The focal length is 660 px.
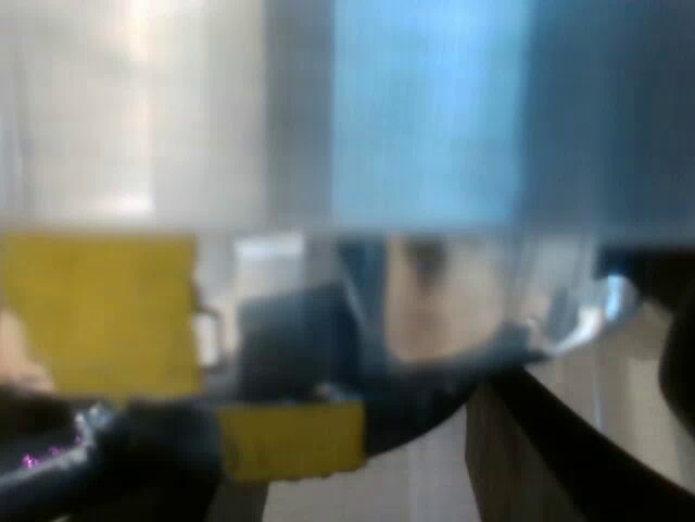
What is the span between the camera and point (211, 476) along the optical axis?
72 millimetres

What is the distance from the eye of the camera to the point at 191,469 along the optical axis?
73 mm

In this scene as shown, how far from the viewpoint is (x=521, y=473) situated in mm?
79

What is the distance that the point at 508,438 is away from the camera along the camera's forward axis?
82mm

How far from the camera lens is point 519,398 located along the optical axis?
84 mm
